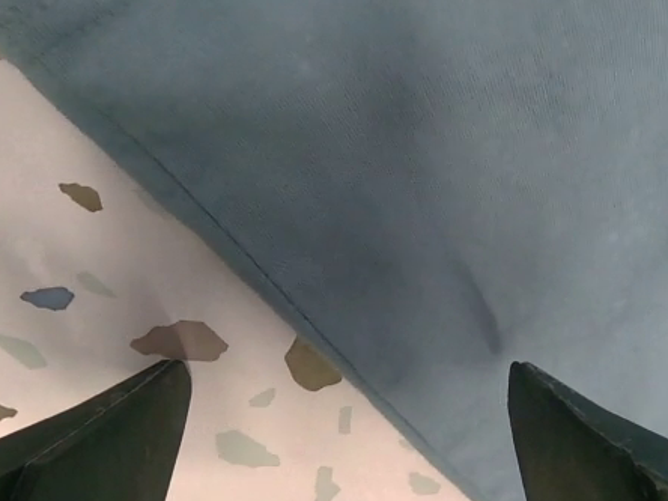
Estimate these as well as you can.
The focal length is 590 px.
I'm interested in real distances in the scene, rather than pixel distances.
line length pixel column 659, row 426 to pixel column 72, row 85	0.187 m
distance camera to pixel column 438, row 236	0.139 m
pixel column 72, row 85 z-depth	0.118 m
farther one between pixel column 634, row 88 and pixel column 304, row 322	pixel column 304, row 322
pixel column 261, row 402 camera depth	0.159 m
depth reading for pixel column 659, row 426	0.177 m
